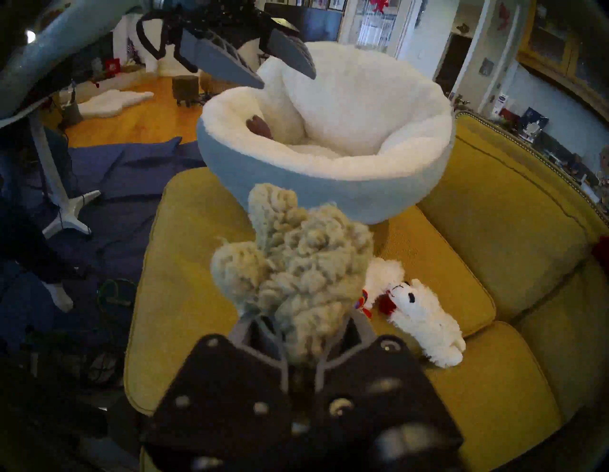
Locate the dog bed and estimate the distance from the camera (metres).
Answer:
(328, 185), 0.292 metres

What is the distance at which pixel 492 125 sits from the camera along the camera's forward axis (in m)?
0.714

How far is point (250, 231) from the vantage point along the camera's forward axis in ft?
1.465

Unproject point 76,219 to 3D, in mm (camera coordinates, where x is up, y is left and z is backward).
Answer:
(79, 1239, -1085)

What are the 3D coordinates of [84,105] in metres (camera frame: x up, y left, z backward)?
(1.622, 2.723, -2.288)

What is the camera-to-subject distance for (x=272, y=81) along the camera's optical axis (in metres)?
0.509

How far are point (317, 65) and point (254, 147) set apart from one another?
0.287 meters

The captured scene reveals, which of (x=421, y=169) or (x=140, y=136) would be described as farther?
(x=140, y=136)

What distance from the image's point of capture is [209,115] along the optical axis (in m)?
0.383

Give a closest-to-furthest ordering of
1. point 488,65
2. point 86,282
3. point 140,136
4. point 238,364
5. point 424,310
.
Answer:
point 238,364 < point 424,310 < point 86,282 < point 140,136 < point 488,65

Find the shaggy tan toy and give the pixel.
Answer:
(296,274)

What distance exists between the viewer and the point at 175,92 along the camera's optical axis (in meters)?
2.637

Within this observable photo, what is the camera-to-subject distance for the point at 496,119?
1284mm

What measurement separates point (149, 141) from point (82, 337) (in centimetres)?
185.2

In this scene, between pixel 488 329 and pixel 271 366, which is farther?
pixel 488 329

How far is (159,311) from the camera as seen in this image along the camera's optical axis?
0.324 meters

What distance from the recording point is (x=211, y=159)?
35.6 cm

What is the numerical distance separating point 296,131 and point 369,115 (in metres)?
0.200

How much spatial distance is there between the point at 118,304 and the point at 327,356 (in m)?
1.178
